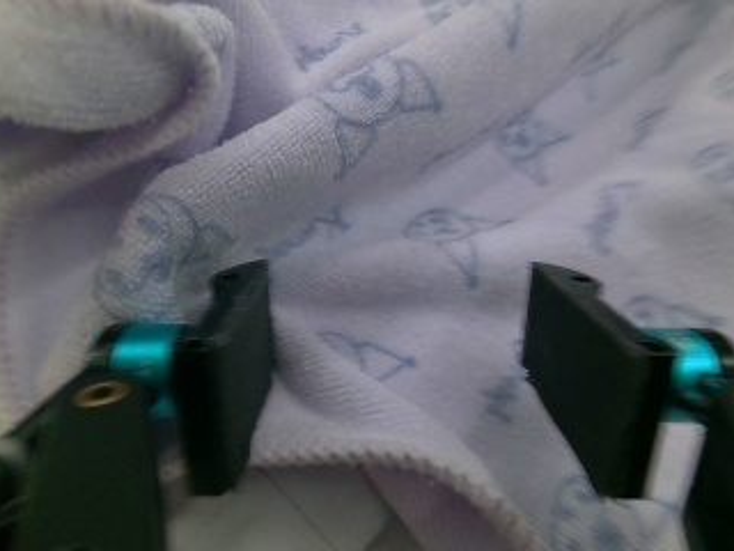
The distance from the camera to the surface at column 99, row 111 is 3 in.
The distance between the camera and the surface at column 677, row 272 comes out to 6 in.
In the comparison between the surface at column 170, row 393 and the surface at column 411, row 260, the closer to the camera is the surface at column 170, row 393.
The surface at column 615, row 299 lies at roughly 5 in from the camera.
